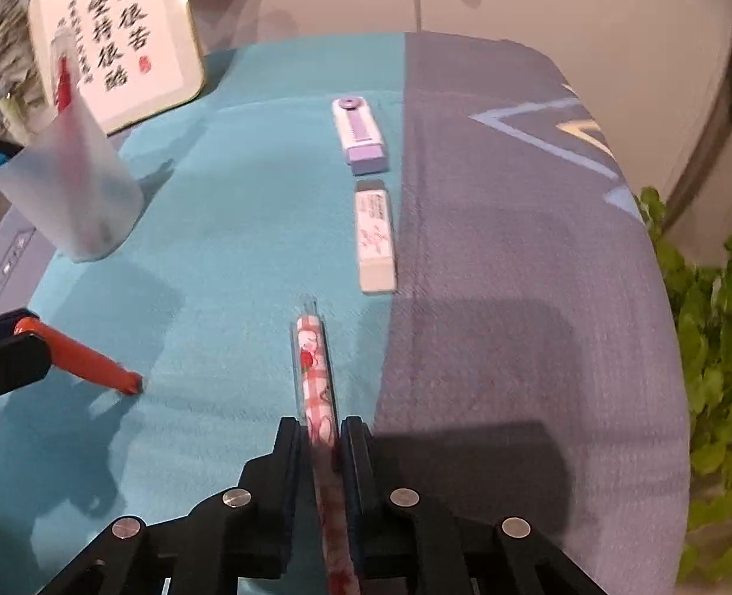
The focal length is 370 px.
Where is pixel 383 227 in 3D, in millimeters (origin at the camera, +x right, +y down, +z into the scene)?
(8, -31, 163)

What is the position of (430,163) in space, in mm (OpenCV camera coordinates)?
(39, -78, 201)

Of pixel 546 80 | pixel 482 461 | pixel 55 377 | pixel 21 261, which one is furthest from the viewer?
pixel 546 80

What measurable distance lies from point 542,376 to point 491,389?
0.023 m

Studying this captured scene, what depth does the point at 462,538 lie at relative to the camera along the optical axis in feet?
0.216

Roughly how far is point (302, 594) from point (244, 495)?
0.062m

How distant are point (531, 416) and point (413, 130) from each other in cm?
18.2

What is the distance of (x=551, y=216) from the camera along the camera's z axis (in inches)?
6.88

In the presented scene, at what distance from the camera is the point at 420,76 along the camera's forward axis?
0.266m

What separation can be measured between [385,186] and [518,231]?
7.4cm

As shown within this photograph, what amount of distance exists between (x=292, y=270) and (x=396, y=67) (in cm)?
23.2

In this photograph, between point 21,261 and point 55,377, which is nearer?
point 55,377

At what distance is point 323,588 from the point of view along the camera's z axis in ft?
0.310

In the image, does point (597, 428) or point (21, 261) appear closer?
point (597, 428)

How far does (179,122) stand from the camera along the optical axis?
0.881 ft

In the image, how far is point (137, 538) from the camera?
0.051 metres

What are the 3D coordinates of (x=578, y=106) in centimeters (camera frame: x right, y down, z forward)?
(18.1, -16.2, 23.7)

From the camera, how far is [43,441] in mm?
124

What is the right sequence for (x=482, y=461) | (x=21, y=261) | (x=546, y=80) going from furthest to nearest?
1. (x=546, y=80)
2. (x=21, y=261)
3. (x=482, y=461)

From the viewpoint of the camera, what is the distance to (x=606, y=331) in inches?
5.45

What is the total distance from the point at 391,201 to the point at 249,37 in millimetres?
566

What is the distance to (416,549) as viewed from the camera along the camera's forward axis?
0.061m

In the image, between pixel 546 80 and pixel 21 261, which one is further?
pixel 546 80
